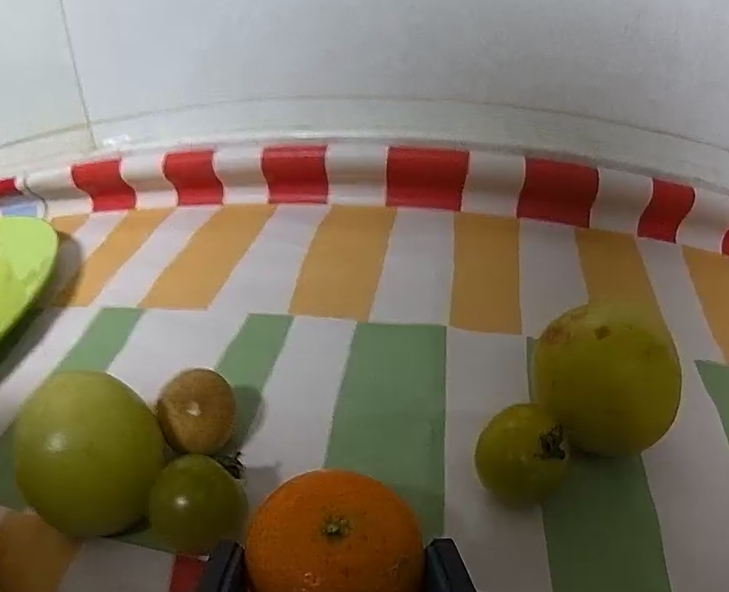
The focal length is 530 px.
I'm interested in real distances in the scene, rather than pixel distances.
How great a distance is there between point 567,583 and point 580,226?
21.9 cm

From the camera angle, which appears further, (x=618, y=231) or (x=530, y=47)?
(x=618, y=231)

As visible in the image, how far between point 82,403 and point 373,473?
0.090 m

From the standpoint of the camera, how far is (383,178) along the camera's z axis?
11.76 inches

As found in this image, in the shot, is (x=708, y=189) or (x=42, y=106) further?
(x=42, y=106)

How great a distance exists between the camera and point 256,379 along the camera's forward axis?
0.637 feet

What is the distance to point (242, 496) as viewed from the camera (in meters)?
0.133

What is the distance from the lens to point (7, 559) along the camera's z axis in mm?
127

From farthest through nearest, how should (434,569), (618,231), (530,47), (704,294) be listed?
(618,231) > (530,47) > (704,294) > (434,569)

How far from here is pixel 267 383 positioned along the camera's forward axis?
19.2 centimetres

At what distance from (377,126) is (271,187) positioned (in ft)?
0.236

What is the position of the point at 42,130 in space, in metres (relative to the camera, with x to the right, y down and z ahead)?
(-0.231, -0.136, 0.331)

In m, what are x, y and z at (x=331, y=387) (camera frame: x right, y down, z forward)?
(-0.012, 0.033, 0.189)

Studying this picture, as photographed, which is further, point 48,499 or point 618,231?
point 618,231

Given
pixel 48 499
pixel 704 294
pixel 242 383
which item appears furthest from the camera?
pixel 704 294

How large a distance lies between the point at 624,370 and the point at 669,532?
2.19 inches

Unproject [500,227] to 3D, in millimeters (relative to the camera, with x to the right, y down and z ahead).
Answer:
(75, -40, 289)

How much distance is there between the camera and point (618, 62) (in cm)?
25.9

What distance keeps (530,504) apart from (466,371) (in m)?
0.061

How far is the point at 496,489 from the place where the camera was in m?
0.143

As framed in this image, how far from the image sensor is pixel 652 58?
0.826 ft

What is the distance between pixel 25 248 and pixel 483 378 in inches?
10.61

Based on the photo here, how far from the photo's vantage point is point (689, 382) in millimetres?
189
